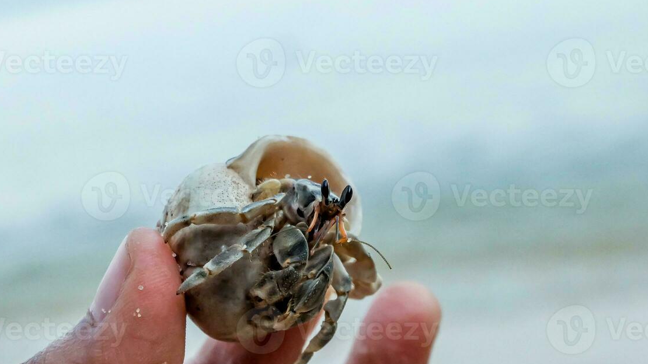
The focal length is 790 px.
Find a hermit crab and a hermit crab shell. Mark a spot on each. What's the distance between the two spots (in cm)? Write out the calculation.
Hermit crab: at (268, 243), depth ~ 13.6 cm
Hermit crab shell: at (237, 193), depth ~ 14.1 cm
Gap across the image ~ 1.0 cm
Depth gap = 14.1 - 13.6 = 0.5 cm
Total distance = sqrt(gap across the image**2 + depth gap**2) = sqrt(1.0**2 + 0.5**2) = 1.1 cm
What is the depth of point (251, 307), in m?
0.135
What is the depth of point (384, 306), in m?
0.172
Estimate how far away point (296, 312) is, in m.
0.136
